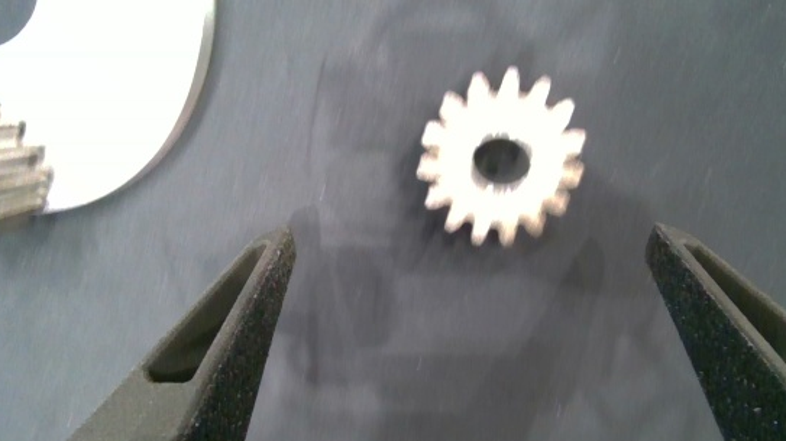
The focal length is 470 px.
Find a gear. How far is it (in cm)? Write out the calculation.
Pixel: (505, 116)
Opposite edges: (469, 221), (540, 78)
Apparent size = √((540 - 469)² + (221 - 78)²) = 160 px
Actual size ≈ 3.9 cm
Depth = focal length × actual size / apparent size = 470 × 3.9 / 160 = 11.5 cm
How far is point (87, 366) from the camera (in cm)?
17.8
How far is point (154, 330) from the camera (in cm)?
17.0
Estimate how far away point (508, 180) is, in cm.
14.2
